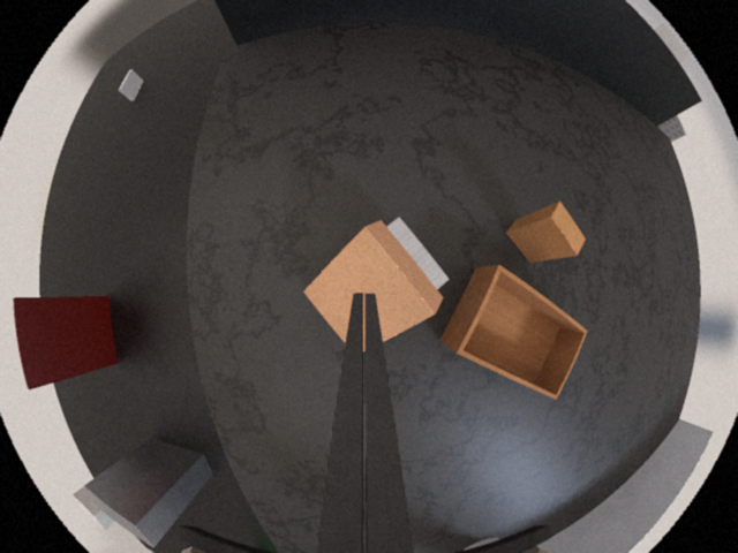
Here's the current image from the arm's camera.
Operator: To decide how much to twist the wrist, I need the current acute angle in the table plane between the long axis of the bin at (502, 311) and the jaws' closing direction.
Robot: about 28°
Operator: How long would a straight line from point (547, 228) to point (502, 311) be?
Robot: about 100 mm
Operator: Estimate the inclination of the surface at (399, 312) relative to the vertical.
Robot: about 51°
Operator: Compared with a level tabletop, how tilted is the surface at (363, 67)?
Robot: about 0°
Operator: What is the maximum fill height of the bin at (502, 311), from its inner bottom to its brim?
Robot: about 44 mm
